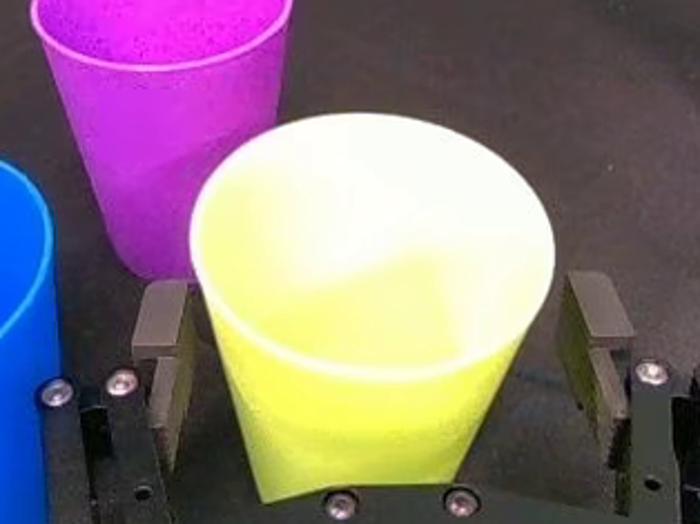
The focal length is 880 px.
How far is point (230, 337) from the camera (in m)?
0.15
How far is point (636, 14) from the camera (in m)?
0.38
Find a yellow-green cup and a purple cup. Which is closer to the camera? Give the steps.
Yellow-green cup: at (373, 253), depth ≈ 19.3 cm
Purple cup: at (161, 34), depth ≈ 25.3 cm
Depths: 19.3 < 25.3
Closer: yellow-green cup
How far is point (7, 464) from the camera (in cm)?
15.3
